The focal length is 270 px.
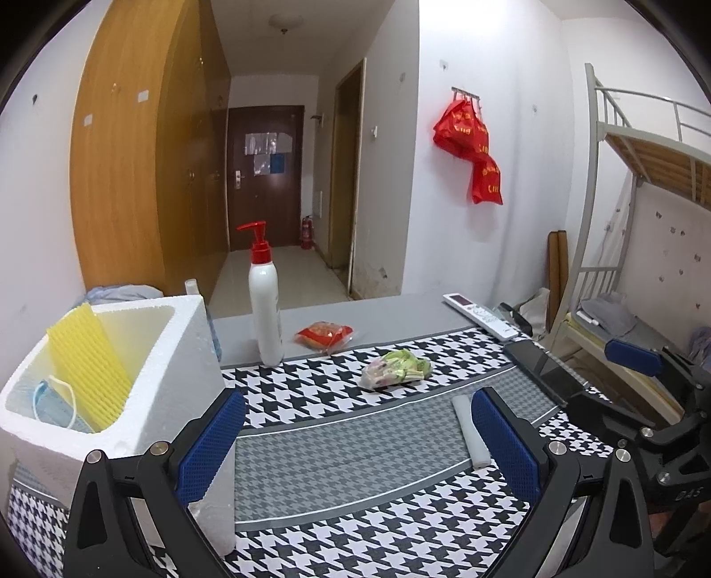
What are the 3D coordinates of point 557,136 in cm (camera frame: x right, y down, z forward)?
(156.1, -134.8, 137.7)

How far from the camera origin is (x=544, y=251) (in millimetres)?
1838

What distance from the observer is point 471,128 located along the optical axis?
106.9 cm

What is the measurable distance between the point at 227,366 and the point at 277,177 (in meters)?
3.596

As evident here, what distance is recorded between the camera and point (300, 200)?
11.691ft

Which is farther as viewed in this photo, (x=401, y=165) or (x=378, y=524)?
(x=401, y=165)

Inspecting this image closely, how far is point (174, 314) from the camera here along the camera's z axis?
7.07 inches

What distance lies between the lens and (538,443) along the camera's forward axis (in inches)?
2.58

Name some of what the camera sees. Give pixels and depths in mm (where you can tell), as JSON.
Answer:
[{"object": "white pump bottle", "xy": [267, 307], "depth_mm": 337}, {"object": "red soft packet", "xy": [325, 336], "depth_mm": 419}, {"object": "bunk bed", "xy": [661, 163]}, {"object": "white remote", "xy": [482, 317], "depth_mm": 504}, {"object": "blue face mask", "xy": [49, 400]}, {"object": "white foam strip", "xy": [470, 431]}]

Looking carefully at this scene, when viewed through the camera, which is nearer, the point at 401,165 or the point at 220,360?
the point at 220,360

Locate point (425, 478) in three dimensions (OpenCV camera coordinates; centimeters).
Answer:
(6.9, 17.1, 23.2)

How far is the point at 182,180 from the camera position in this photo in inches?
53.06

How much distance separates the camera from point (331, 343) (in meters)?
0.406

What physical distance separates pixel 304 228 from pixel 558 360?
358.5 cm

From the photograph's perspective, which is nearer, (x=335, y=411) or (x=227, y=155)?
(x=335, y=411)

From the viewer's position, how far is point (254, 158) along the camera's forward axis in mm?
3072

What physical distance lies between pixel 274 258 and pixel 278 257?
9.8 centimetres

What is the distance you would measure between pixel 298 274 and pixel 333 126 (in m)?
1.618
